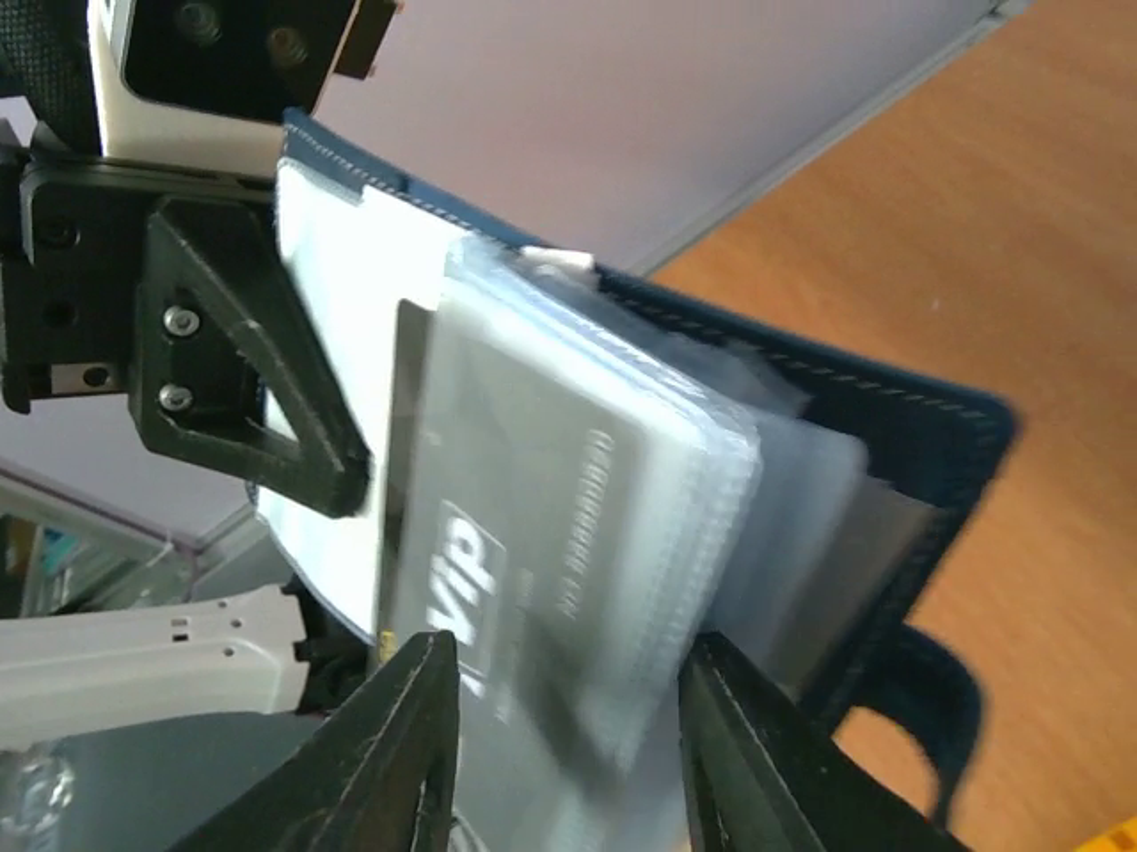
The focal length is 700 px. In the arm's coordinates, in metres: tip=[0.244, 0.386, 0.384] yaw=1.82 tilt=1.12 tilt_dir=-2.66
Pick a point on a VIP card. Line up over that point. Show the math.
VIP card: pixel (477, 586)
Where the gripper would land: (567, 668)
Gap right in the picture ≈ -0.015 m
Gap up in the picture ≈ 0.014 m
Picture right, in the arm's axes = (cos(yaw), sin(yaw)) = (cos(1.82), sin(1.82)) = (-0.247, 0.969)
Picture up, in the arm's axes = (-sin(yaw), cos(yaw)) = (-0.969, -0.247)
Move = gap right × picture right + gap up × picture up = -0.015 × (-0.247, 0.969) + 0.014 × (-0.969, -0.247) = (-0.010, -0.018) m
Target = tip + move = (0.244, 0.386) + (-0.010, -0.018) = (0.234, 0.368) m
Distance to move = √((-0.010)² + (-0.018)²) = 0.021 m
Lined up already (within 0.02 m)? 0.021 ≥ 0.02, so no
